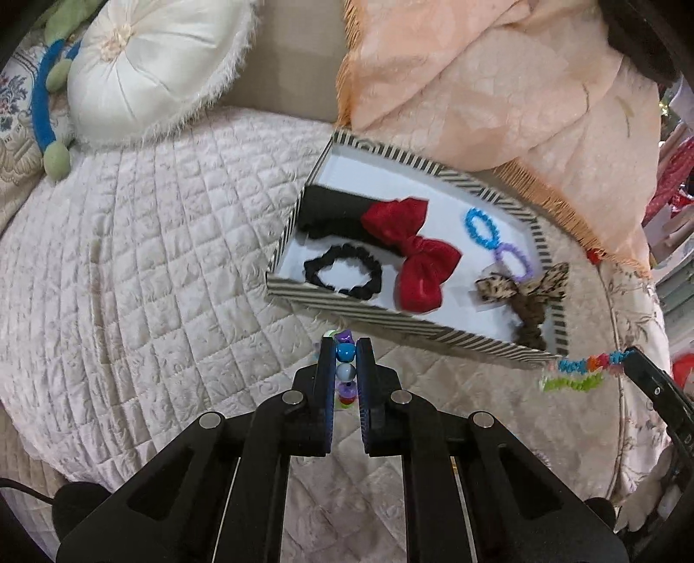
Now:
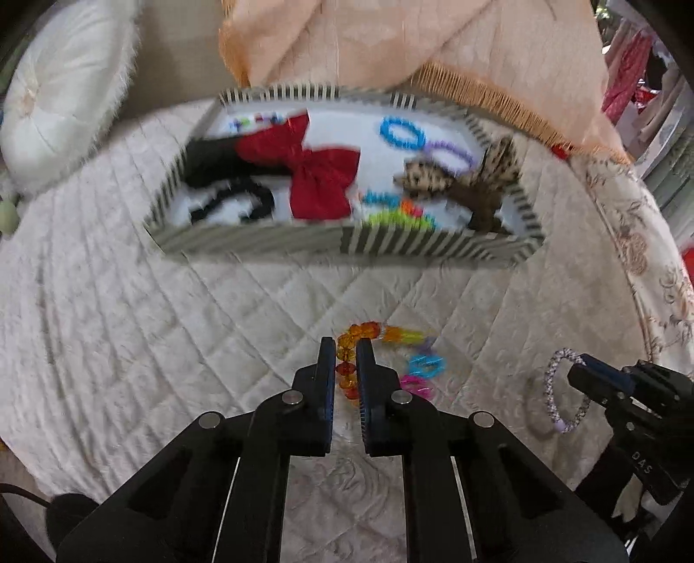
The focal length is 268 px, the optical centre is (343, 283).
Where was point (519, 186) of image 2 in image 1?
[561, 304]
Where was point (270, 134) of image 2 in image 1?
[394, 213]
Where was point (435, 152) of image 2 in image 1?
[504, 256]
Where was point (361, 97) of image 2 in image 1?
[458, 182]
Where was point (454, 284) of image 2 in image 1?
[496, 377]
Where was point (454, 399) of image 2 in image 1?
hidden
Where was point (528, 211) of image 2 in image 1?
[562, 328]
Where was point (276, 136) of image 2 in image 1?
[398, 217]
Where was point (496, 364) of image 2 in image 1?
hidden
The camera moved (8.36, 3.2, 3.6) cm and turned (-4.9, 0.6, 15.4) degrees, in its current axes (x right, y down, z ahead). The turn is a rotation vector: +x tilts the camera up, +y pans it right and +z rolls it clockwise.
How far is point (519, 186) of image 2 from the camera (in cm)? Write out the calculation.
Same point in image 1: (561, 304)
Lens distortion: too large to triangulate
Estimated depth ≈ 22.0 cm
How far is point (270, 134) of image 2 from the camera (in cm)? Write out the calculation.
Same point in image 1: (394, 213)
Lens distortion: too large to triangulate
Estimated depth ≈ 19.4 cm
